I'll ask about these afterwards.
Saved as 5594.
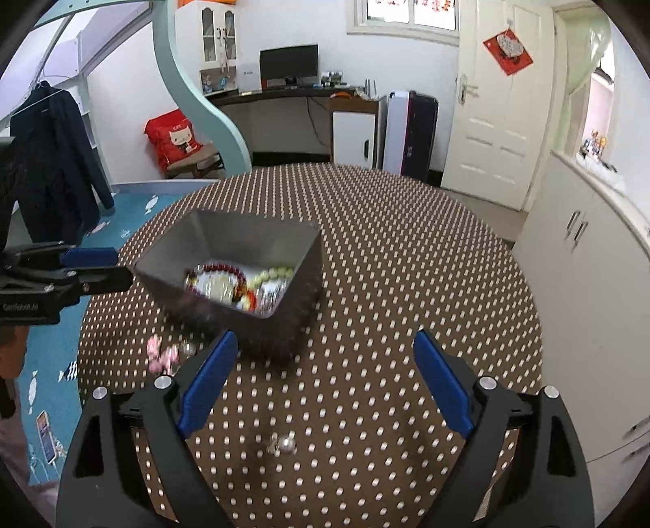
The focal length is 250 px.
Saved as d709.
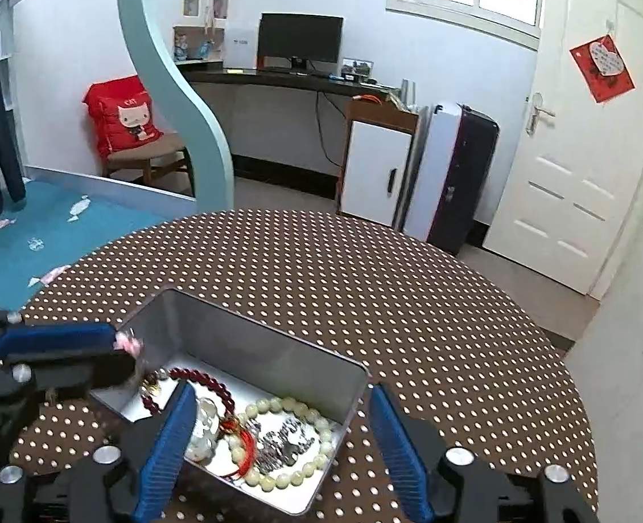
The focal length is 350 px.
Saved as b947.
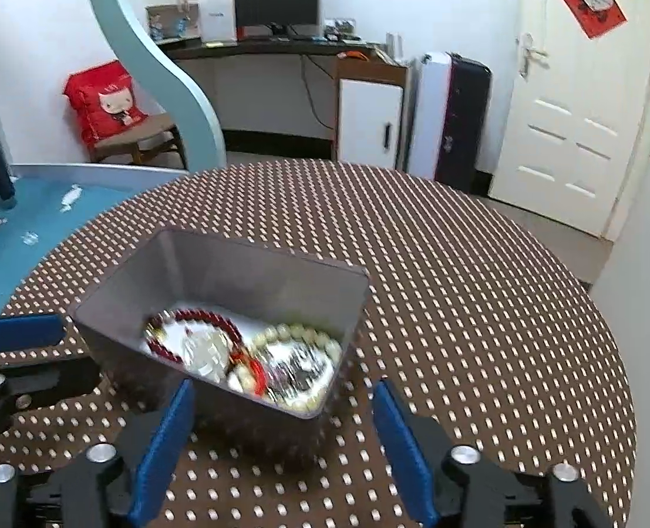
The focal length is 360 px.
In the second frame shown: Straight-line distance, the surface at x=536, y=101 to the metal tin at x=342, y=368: 199.7 cm.
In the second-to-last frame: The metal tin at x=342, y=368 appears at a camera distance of 19.1 cm.
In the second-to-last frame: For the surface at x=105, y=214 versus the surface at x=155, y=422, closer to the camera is the surface at x=155, y=422.
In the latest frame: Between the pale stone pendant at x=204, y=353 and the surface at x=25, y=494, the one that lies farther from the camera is the pale stone pendant at x=204, y=353.
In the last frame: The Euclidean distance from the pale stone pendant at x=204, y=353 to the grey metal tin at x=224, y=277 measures 5.4 cm.
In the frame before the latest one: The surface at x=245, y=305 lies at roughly 31.1 cm from the camera.
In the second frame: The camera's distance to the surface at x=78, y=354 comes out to 10.1 cm.
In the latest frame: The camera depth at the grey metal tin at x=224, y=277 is 23.4 cm.
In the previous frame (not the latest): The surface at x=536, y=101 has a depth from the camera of 150.3 cm.
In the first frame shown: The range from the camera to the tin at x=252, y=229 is 22.2 cm.
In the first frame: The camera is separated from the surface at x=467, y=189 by 185.2 cm.
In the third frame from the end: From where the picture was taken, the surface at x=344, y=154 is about 151.9 cm away.
